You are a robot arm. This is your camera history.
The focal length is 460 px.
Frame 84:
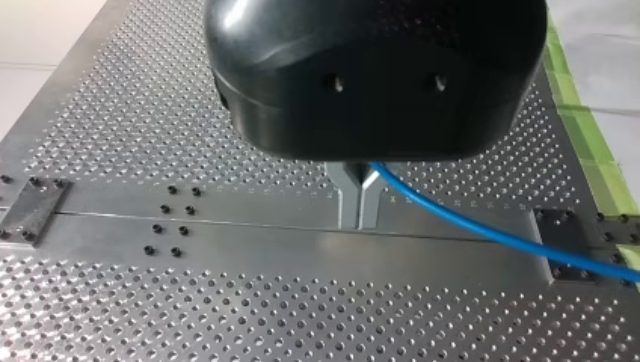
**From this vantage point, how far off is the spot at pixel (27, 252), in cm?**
51.2 cm.

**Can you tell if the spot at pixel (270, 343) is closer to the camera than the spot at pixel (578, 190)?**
Yep.

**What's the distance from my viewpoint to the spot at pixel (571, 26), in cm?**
86.3 cm.

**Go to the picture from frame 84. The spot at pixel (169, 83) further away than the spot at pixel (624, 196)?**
Yep.

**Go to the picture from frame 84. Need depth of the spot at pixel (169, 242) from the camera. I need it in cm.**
52.5 cm.

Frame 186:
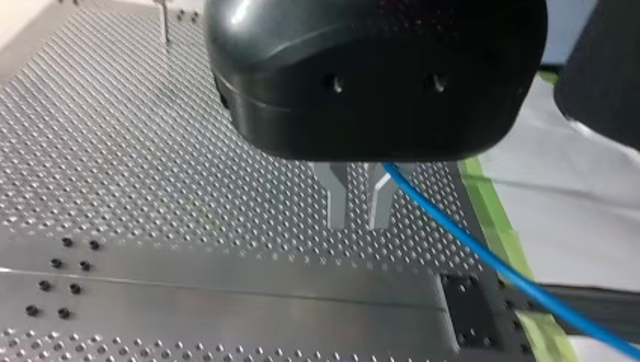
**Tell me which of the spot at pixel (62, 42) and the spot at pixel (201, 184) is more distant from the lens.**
The spot at pixel (62, 42).

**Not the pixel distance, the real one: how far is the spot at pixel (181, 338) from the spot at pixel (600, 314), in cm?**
51.4 cm.

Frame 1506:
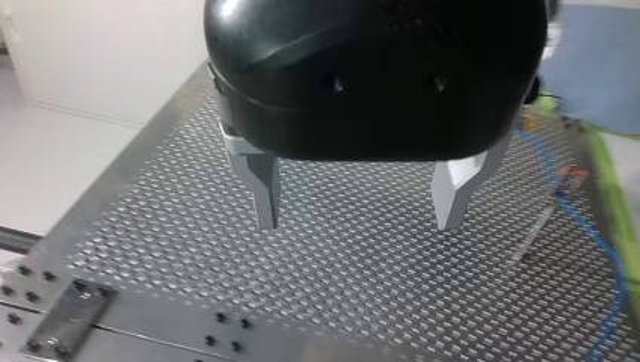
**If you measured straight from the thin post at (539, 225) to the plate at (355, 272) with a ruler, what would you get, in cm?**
26.2 cm.

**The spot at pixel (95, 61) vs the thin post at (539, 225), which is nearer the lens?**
The thin post at (539, 225).

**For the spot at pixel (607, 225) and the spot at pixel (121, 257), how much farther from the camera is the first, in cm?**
17.1 cm.

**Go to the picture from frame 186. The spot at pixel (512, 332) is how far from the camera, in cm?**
54.2 cm.

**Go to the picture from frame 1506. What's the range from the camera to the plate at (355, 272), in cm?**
61.1 cm.

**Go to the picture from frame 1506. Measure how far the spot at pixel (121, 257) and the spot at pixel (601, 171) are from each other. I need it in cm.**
83.6 cm.

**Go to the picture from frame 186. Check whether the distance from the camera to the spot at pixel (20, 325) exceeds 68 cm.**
Nope.

